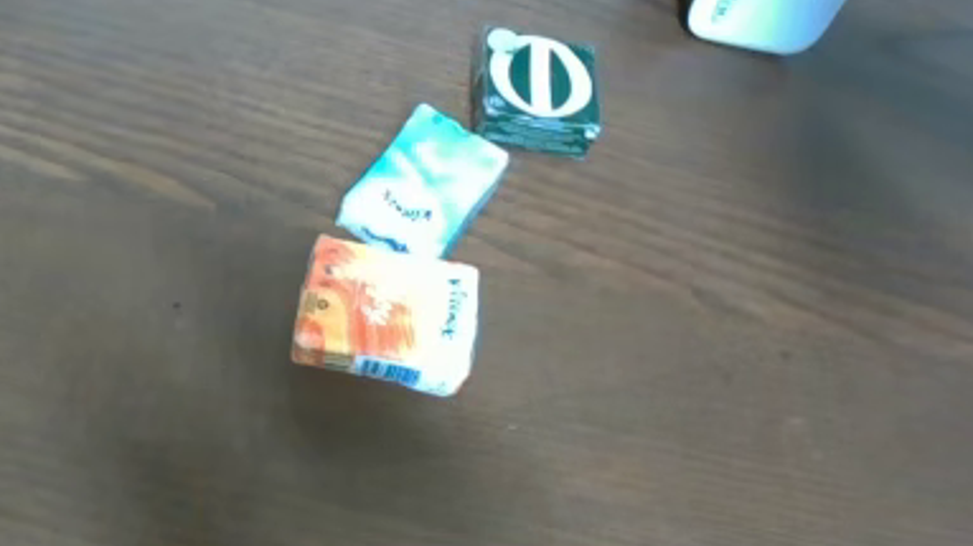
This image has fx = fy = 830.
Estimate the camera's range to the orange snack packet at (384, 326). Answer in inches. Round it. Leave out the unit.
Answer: 13
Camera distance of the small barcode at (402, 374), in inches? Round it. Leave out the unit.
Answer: 14
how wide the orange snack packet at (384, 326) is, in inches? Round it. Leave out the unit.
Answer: 3
